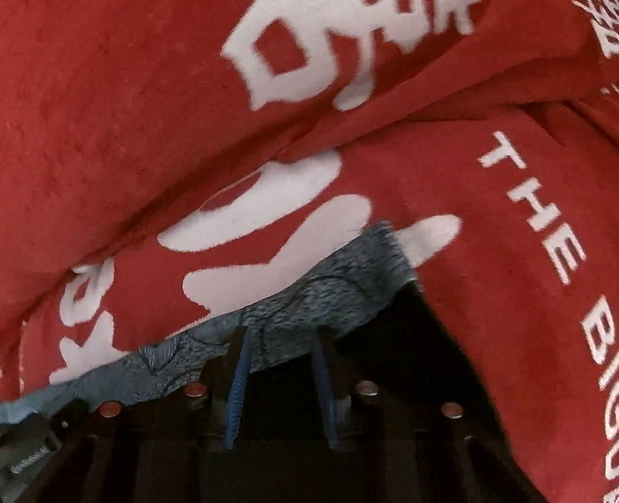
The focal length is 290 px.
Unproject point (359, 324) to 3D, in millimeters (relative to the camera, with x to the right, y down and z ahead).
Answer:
(23, 32, 123)

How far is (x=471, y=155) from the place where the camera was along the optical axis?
0.156m

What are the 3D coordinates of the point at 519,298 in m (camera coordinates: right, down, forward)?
(0.112, 0.023, 0.119)

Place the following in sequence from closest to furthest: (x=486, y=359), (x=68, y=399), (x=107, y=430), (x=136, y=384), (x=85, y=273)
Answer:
(x=107, y=430), (x=486, y=359), (x=136, y=384), (x=68, y=399), (x=85, y=273)

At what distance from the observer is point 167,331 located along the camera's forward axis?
0.552 ft

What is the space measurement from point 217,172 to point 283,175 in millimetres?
47

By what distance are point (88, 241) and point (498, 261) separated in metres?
0.279

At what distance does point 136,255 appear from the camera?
19.6 cm

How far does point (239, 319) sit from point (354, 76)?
15.5cm

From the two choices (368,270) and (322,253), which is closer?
(368,270)

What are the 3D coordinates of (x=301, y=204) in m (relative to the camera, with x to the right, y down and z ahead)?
(-0.005, -0.030, 0.177)

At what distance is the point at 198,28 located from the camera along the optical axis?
0.314 feet

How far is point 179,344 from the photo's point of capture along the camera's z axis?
0.443 feet

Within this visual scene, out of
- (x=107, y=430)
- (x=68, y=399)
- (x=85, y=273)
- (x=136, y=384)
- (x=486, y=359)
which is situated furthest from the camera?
(x=85, y=273)

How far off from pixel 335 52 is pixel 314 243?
110 millimetres

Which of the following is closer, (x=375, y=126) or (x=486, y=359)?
(x=486, y=359)

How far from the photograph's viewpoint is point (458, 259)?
0.136 metres

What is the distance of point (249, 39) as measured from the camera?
0.108 meters

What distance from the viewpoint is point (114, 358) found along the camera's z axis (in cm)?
17.3

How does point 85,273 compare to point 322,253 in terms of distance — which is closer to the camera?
point 322,253

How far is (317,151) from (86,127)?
0.480 feet

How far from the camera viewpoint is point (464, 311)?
0.125 meters

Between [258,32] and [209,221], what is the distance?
0.125 meters
